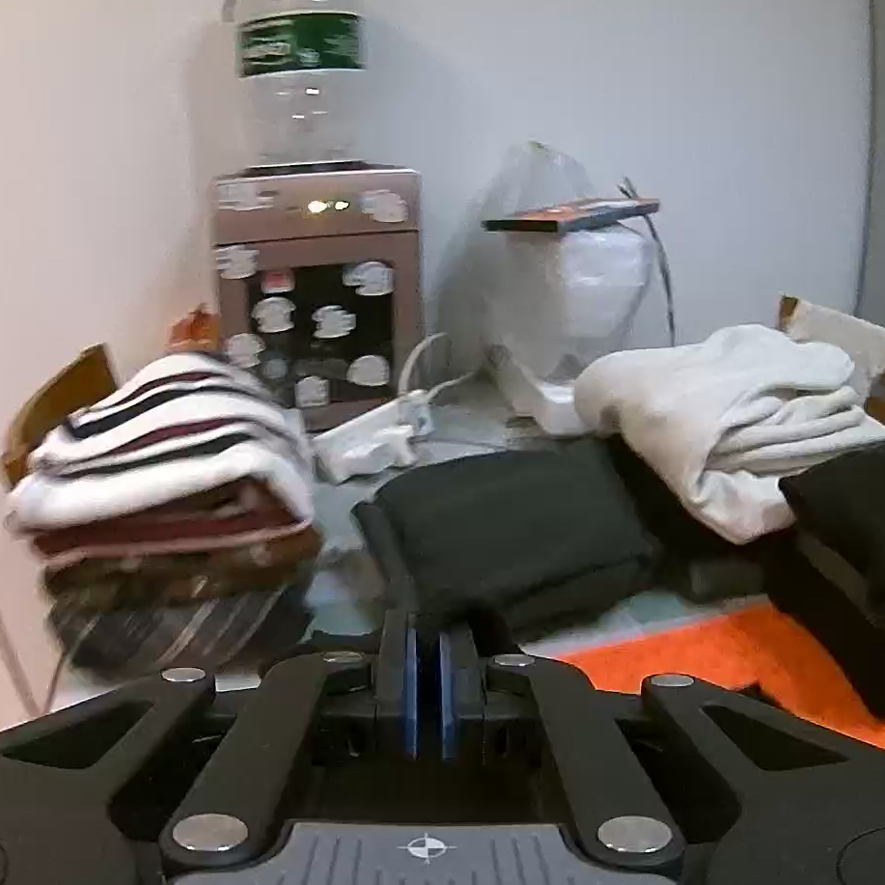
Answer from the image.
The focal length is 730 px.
### Please work out how wide the black garment at pixel (529, 539) is.
20.8 cm

### Let me know the depth of the orange flowered bedspread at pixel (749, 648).
55.3 cm

### Give me the depth of the black garment at pixel (529, 539).
58.1 cm

